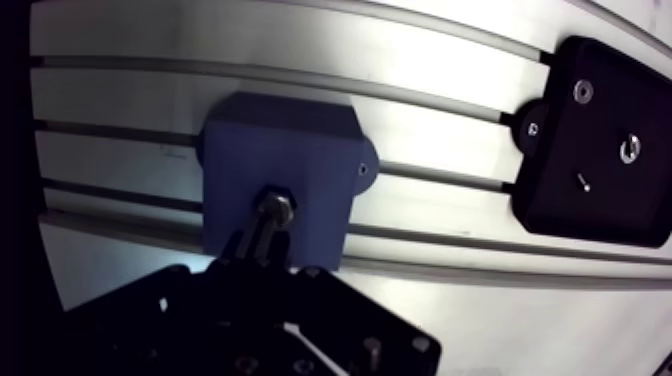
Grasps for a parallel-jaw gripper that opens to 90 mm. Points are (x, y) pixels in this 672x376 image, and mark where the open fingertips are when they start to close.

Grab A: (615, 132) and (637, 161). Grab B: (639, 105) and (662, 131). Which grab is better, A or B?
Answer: A

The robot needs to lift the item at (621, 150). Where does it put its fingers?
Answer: [[615, 171], [637, 122]]

